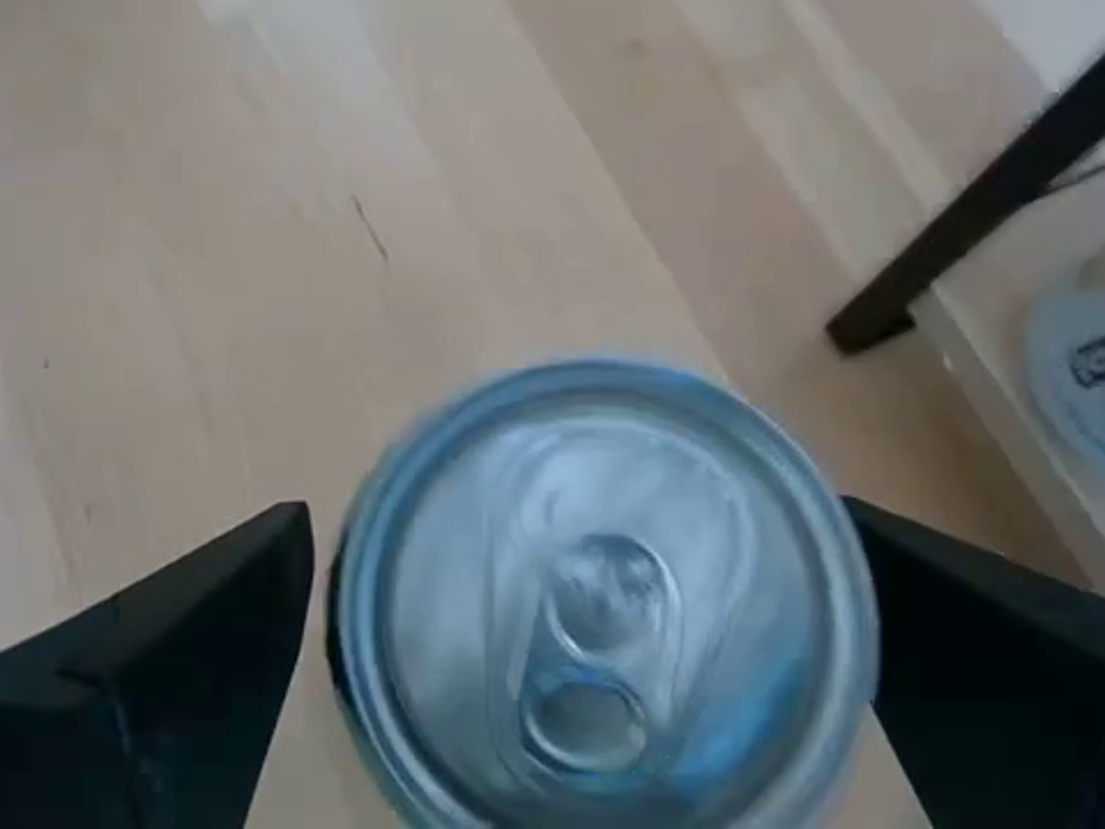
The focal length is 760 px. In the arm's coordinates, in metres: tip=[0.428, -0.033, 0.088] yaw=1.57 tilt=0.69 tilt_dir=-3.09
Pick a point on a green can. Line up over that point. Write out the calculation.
Green can: pixel (604, 553)
Going straight down, the gripper lands at: (561, 546)
Gap right in the image ≈ 0.003 m
Gap up in the image ≈ -0.005 m
Image right, in the arm's axes = (cos(yaw), sin(yaw)) = (cos(1.57), sin(1.57)) = (0.001, 1.000)
Image up, in the arm's axes = (-sin(yaw), cos(yaw)) = (-1.000, 0.001)
Move = gap right · image right + gap up · image up = 0.003 · (0.001, 1.000) + (-0.005) · (-1.000, 0.001) = (0.005, 0.003) m
Target = tip + move = (0.428, -0.033) + (0.005, 0.003) = (0.433, -0.030) m
Length of the move = √(0.005² + 0.003²) = 0.006 m
Lined up already (within 0.02 m)? 0.006 < 0.02, so yes
